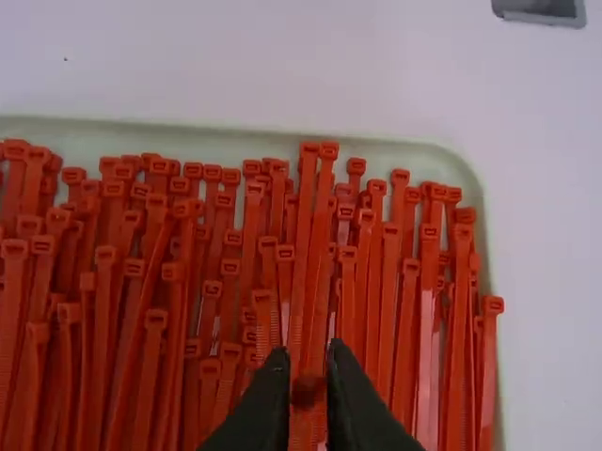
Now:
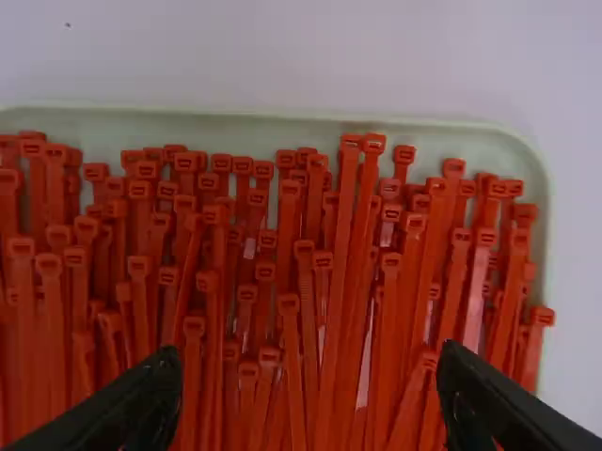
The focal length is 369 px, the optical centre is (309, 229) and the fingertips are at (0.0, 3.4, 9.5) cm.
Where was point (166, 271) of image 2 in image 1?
[133, 261]
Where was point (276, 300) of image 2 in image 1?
[240, 294]
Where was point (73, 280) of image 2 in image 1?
[37, 267]
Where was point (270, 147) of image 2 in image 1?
[237, 159]
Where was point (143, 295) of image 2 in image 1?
[107, 284]
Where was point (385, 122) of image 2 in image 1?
[338, 136]
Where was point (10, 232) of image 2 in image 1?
out of view
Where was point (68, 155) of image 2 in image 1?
[48, 158]
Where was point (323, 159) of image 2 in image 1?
[284, 165]
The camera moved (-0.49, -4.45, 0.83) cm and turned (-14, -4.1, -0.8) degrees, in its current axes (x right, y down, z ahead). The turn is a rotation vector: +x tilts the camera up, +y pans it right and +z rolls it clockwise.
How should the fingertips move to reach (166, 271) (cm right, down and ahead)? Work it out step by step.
Match in image 1: (133, 261)
Lens distortion: small
Corrected for the turn = (133, 261) rotated by (14, 4.1, 0.8) degrees = (163, 168)
Parallax in y = 168 - 271 = -103 px
Pixels from centre = 168 - 229 = -61 px
Depth = (focal length * move down - pixels from centre * move ahead) / parallax = (369 * (-4.45) - (-61) * 0.83) / (-103) = (-1642.05 - (-50.63)) / (-103) = -1591.42 / (-103) = 15.5 cm
Right of the camera = (x - centre x) * depth / focal length = (166 - 309) * 15.5 / 369 = -6.0 cm
Down from the camera = (y - centre y) * depth / focal length = (271 - 229) * 15.5 / 369 = 1.8 cm
Offset = (right, down, depth) - fingertips = (-6.0, 1.8, 15.5) - (0.0, 3.4, 9.5) = (-6.0, -1.6, 6.0) cm
Between the fingers? no
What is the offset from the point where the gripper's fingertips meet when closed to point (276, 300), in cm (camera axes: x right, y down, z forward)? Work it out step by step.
Match in image 1: (240, 294)
Lens distortion: small
Corrected for the turn = (240, 294) rotated by (14, 4.1, 0.8) degrees = (268, 202)
Parallax in y = 202 - 300 = -98 px
Pixels from centre = 202 - 229 = -27 px
Depth = (focal length * move down - pixels from centre * move ahead) / parallax = (369 * (-4.45) - (-27) * 0.83) / (-98) = (-1642.05 - (-22.41)) / (-98) = -1619.64 / (-98) = 16.5 cm
Right of the camera = (x - centre x) * depth / focal length = (276 - 309) * 16.5 / 369 = -1.5 cm
Down from the camera = (y - centre y) * depth / focal length = (300 - 229) * 16.5 / 369 = 3.2 cm
Offset = (right, down, depth) - fingertips = (-1.5, 3.2, 16.5) - (0.0, 3.4, 9.5) = (-1.5, -0.2, 7.0) cm
Between the fingers? no
